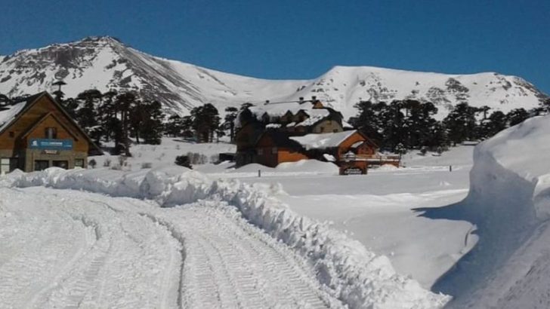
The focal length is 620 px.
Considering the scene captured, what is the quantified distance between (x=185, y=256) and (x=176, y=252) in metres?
0.55

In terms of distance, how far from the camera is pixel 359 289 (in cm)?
759

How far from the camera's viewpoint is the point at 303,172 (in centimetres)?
5347

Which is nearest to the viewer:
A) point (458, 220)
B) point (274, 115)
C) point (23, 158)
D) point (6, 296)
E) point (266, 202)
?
point (6, 296)

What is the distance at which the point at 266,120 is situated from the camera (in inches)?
2953

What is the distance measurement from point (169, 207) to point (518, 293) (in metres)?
14.7

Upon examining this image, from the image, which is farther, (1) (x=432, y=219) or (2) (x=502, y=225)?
(1) (x=432, y=219)

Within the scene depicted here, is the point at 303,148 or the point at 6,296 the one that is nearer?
the point at 6,296

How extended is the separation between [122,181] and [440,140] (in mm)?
59190

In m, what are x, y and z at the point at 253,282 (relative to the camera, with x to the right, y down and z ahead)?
(-0.29, 1.75, 8.47)

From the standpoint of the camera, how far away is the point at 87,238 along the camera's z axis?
1220 cm

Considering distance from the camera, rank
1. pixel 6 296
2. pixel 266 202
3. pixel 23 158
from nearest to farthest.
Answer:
pixel 6 296 → pixel 266 202 → pixel 23 158

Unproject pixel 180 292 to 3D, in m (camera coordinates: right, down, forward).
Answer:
(-1.22, 1.78, 7.93)

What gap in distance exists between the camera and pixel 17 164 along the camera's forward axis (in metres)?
51.5

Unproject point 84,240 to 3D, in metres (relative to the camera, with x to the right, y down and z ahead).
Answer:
(-3.66, 1.66, 11.90)

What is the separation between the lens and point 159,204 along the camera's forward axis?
20188 mm

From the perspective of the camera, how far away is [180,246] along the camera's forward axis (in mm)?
11227

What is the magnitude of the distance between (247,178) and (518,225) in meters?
32.8

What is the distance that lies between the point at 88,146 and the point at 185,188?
36111 millimetres

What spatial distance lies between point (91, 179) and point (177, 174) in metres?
7.71

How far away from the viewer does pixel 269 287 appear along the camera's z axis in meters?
8.22

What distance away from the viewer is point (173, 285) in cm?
833

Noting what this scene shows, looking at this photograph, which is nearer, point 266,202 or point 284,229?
point 284,229
